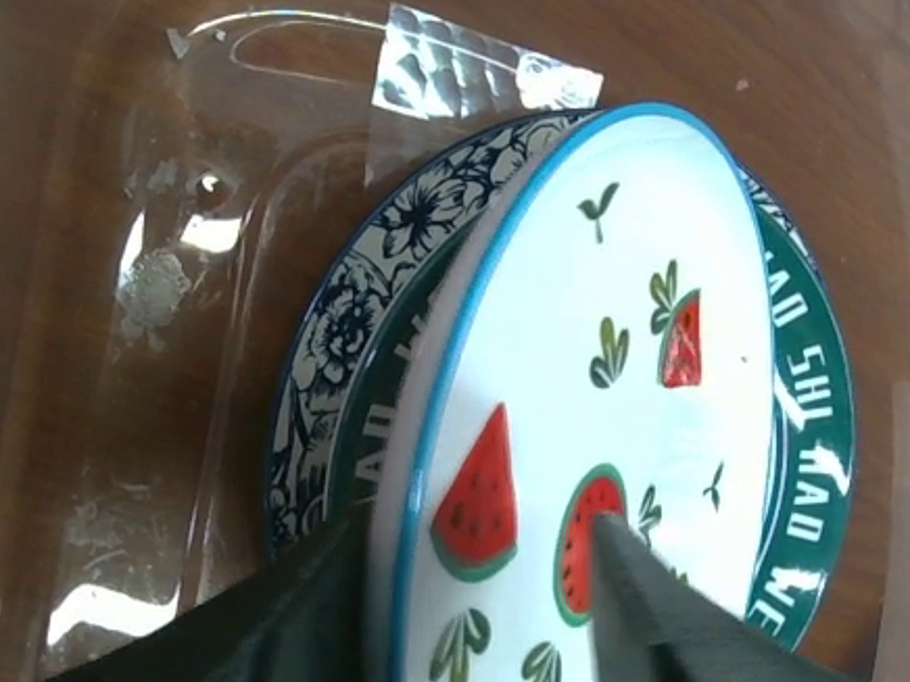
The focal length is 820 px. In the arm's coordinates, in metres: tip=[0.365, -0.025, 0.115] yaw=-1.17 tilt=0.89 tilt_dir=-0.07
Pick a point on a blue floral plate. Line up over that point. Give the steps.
Blue floral plate: at (355, 284)
Going straight down, the gripper lands at: (321, 454)
Error right in the picture ≈ -0.001 m
Error up in the picture ≈ 0.047 m
Picture right, in the arm's axes = (cos(yaw), sin(yaw)) = (cos(-1.17), sin(-1.17)) = (0.390, -0.921)
Picture up, in the arm's axes = (-sin(yaw), cos(yaw)) = (0.921, 0.390)
Move = error right × picture right + error up × picture up = -0.001 × (0.390, -0.921) + 0.047 × (0.921, 0.390) = (0.043, 0.019) m
New position = tip + move = (0.365, -0.025) + (0.043, 0.019) = (0.408, -0.006) m
Length of the move = √(0.043² + 0.019²) = 0.047 m
Lined up to begin with (within 0.02 m)? 0.047 ≥ 0.02, so no
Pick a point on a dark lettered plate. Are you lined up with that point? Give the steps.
Dark lettered plate: at (808, 451)
Going straight down, the gripper lands at: (321, 454)
Error right in the picture ≈ 0.165 m
Error up in the picture ≈ -0.007 m
Picture right, in the arm's axes = (cos(yaw), sin(yaw)) = (cos(-1.17), sin(-1.17)) = (0.390, -0.921)
Picture up, in the arm's axes = (-sin(yaw), cos(yaw)) = (0.921, 0.390)
Move = error right × picture right + error up × picture up = 0.165 × (0.390, -0.921) + (-0.007) × (0.921, 0.390) = (0.058, -0.155) m
New position = tip + move = (0.365, -0.025) + (0.058, -0.155) = (0.423, -0.180) m
Length of the move = √(0.058² + (-0.155)²) = 0.165 m
Lined up (within 0.02 m)? 0.165 ≥ 0.02, so no
